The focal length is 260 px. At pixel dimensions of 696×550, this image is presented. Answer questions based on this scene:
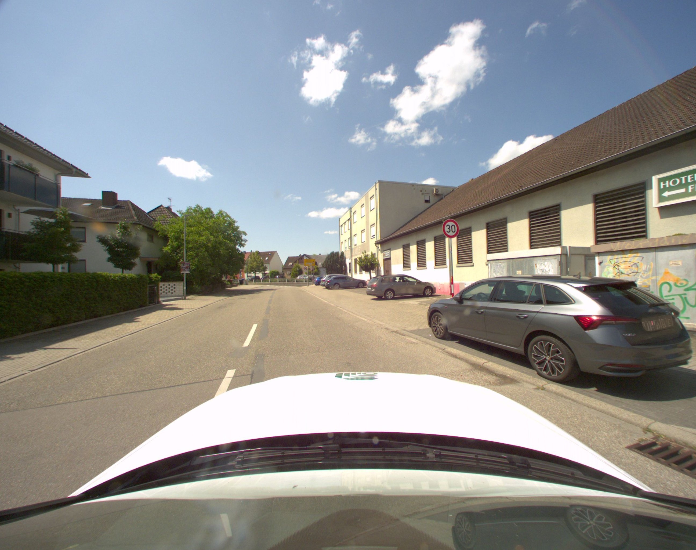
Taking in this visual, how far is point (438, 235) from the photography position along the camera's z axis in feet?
59.1

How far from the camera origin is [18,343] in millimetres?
6923

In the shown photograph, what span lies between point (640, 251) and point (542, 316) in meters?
5.02

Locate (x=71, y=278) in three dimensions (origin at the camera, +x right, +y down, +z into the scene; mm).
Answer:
(-10175, 198, 9403)

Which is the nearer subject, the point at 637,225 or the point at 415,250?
the point at 637,225

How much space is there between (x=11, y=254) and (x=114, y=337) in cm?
823

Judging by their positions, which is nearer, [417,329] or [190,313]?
[417,329]

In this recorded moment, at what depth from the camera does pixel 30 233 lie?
38.0 ft

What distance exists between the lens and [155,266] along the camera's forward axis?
27.5 meters

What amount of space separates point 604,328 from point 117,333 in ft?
38.8

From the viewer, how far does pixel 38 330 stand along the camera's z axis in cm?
860

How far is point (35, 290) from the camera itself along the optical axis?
8.04m

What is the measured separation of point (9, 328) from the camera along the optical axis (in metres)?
7.26

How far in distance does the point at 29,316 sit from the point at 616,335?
45.3 ft

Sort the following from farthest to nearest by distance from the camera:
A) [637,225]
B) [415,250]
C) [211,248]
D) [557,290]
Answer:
1. [211,248]
2. [415,250]
3. [637,225]
4. [557,290]

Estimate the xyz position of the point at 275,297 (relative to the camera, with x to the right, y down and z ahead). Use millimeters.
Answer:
(-5743, 1776, 19462)

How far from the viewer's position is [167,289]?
1990 cm

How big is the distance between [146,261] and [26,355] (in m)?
23.5

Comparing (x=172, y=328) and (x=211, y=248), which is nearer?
(x=172, y=328)

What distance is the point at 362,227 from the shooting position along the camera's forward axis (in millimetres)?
34096

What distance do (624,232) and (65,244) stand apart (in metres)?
20.6

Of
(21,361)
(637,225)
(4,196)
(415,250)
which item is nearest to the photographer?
(21,361)

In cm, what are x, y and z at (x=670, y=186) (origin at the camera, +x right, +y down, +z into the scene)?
(871, -235, 714)
